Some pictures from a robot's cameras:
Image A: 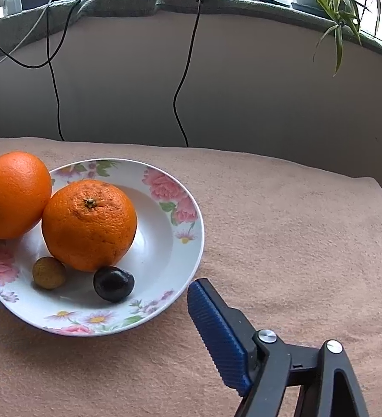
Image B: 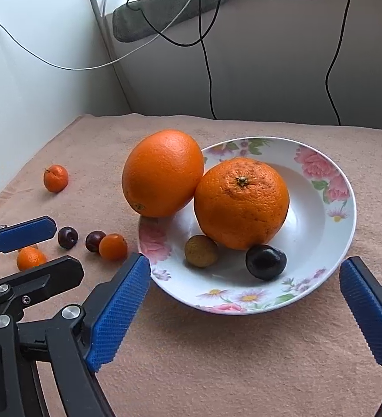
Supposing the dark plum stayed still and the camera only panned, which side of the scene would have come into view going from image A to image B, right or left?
left
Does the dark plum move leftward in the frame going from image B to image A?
yes
